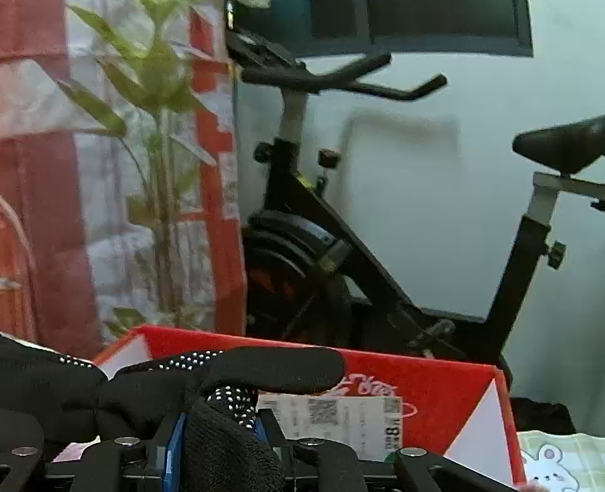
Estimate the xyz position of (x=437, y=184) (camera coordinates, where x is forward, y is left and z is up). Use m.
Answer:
(1.205, -0.362, 0.169)

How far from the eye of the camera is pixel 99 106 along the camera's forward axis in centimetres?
72.5

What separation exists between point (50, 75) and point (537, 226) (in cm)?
89.8

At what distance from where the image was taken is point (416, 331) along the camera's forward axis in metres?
0.818

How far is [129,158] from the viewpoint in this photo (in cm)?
79.7

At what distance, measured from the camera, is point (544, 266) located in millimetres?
1094

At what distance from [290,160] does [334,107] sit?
0.327 m

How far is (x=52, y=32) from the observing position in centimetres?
62.3

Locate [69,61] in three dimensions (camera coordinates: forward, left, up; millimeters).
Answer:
(659, 366, 318)

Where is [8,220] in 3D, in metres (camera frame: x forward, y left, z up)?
(0.607, 0.439, 0.051)

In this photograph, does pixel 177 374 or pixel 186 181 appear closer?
pixel 177 374

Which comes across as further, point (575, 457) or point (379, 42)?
point (379, 42)

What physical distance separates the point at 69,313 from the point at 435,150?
962 millimetres

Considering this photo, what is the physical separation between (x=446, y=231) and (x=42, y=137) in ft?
3.222

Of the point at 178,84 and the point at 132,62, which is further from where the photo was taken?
the point at 178,84

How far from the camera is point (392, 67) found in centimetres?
120.5

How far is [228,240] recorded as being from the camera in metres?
1.040

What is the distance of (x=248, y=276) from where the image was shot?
120.2 cm

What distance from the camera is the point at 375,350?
1.128m

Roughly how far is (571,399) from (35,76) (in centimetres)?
144.1

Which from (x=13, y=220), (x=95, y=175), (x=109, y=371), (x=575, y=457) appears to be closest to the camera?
(x=109, y=371)

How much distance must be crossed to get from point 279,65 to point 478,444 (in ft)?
3.282

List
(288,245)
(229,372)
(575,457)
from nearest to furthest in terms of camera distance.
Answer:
1. (229,372)
2. (575,457)
3. (288,245)
